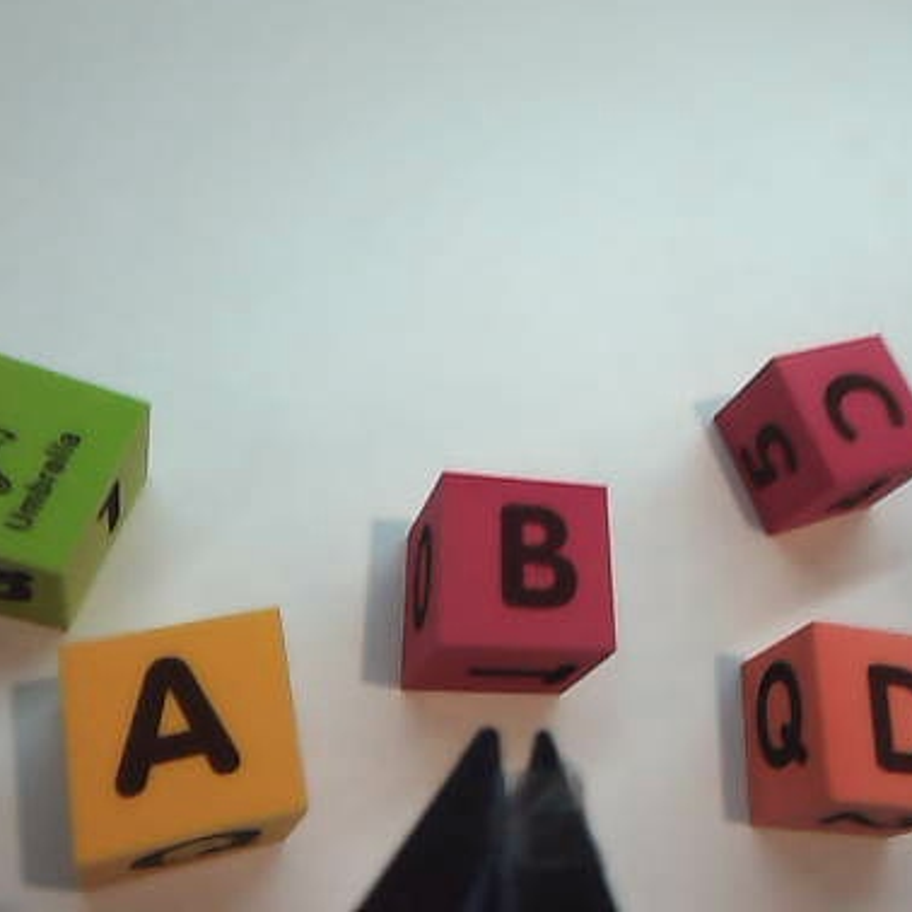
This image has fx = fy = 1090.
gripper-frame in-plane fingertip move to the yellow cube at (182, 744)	Left: 9 centimetres, down: 13 centimetres.
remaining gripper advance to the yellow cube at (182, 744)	11 centimetres.
